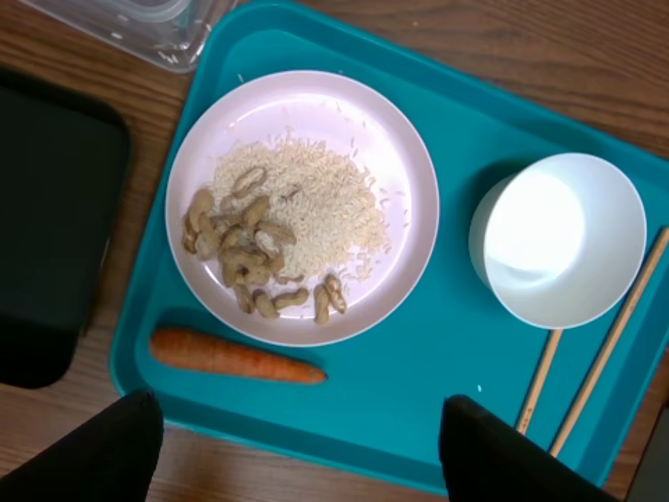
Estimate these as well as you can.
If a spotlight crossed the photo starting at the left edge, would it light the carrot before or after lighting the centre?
Before

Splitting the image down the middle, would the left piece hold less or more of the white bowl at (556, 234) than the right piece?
Less

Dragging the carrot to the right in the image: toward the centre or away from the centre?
Toward the centre

